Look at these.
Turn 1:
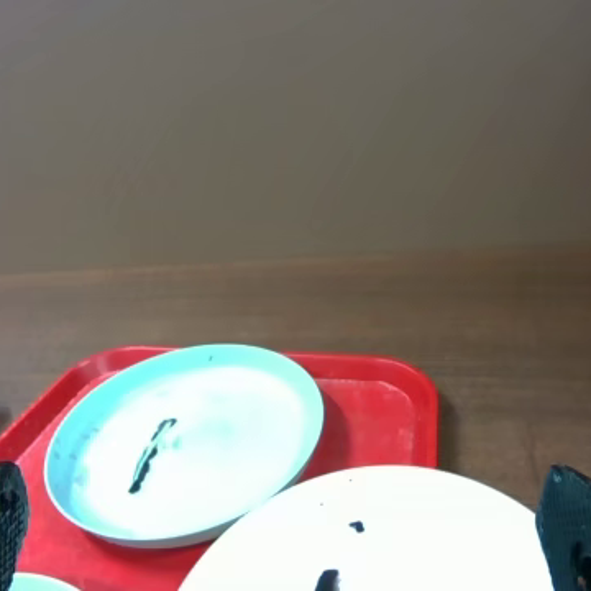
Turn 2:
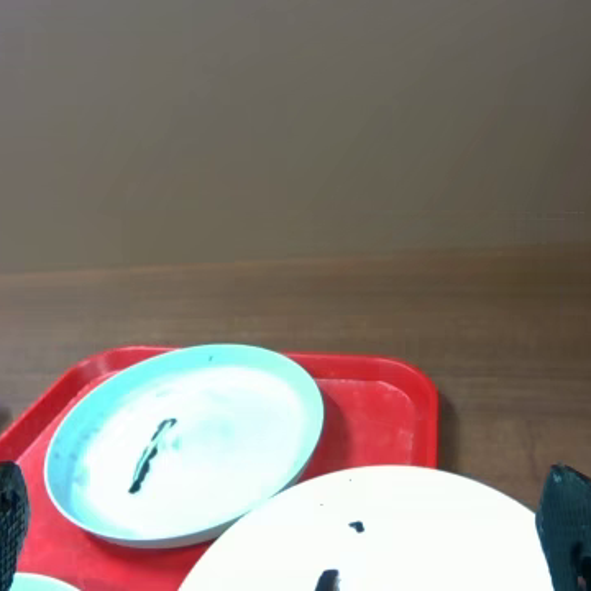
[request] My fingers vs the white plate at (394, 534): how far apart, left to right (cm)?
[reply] right 6 cm
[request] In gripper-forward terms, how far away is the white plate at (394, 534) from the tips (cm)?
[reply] 13 cm
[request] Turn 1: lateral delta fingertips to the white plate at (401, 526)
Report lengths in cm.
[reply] right 6 cm
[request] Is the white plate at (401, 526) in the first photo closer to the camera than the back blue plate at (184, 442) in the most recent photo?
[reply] yep
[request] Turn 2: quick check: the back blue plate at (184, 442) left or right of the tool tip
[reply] left
